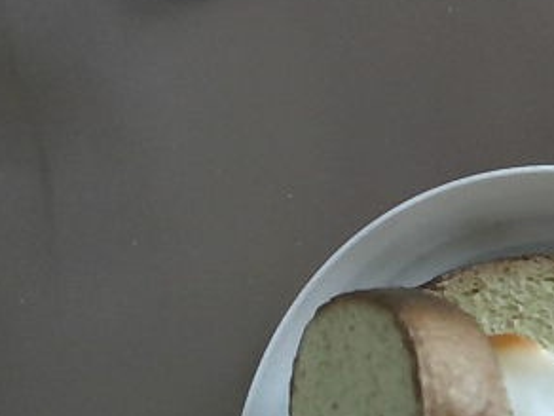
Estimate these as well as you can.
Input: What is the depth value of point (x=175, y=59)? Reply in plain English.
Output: Point (x=175, y=59) lies at roughly 14.4 in from the camera.
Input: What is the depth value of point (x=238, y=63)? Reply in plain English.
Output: Point (x=238, y=63) lies at roughly 13.5 in from the camera.
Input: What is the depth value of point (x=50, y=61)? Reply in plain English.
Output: Point (x=50, y=61) lies at roughly 16.3 in from the camera.
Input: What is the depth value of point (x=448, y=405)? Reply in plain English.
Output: Point (x=448, y=405) lies at roughly 5.3 in from the camera.
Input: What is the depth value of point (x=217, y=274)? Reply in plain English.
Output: Point (x=217, y=274) lies at roughly 13.3 in from the camera.
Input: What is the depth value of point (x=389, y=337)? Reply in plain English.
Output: Point (x=389, y=337) lies at roughly 5.8 in from the camera.
